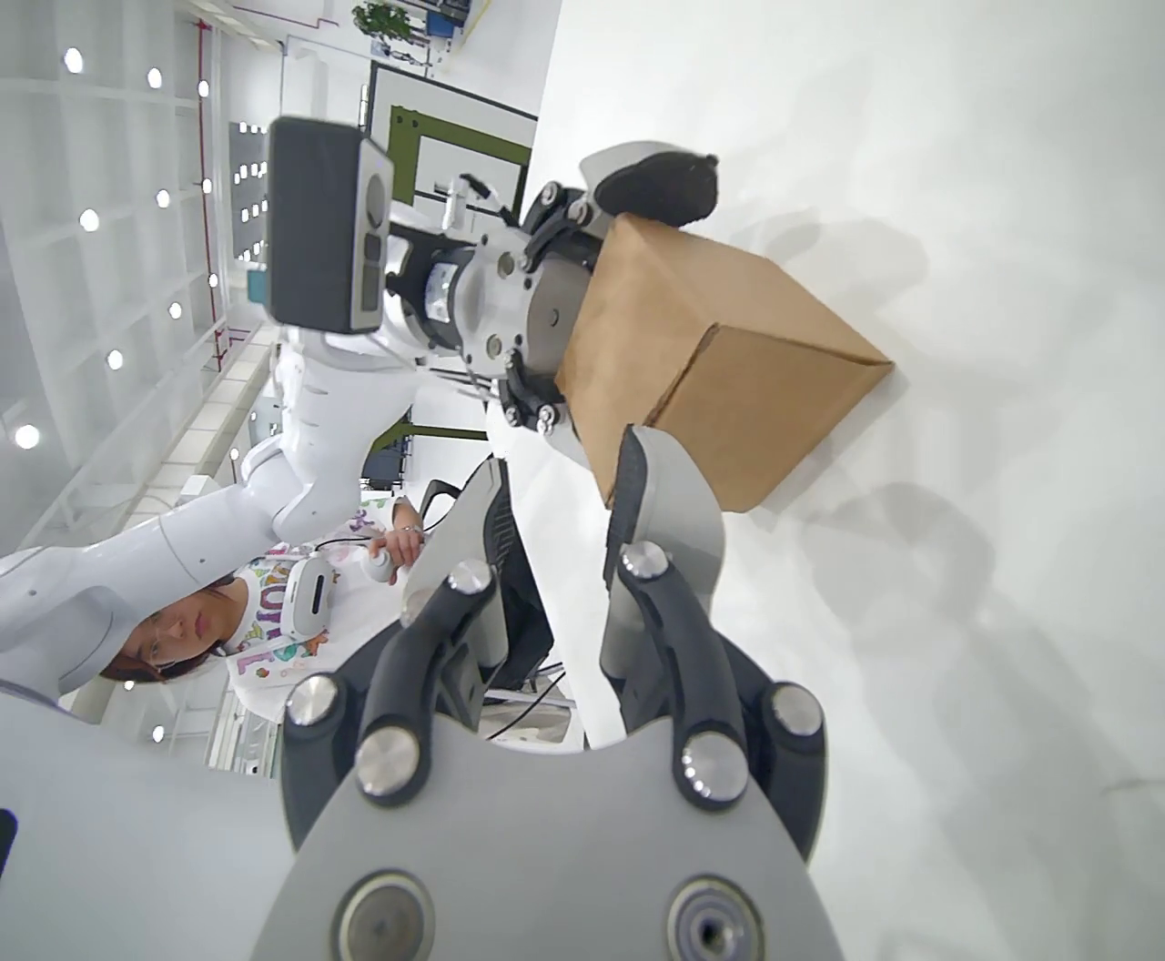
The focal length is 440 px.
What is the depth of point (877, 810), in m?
0.139
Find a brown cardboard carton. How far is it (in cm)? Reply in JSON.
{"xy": [693, 338], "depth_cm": 12.3}
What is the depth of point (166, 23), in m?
3.669
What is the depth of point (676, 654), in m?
0.068
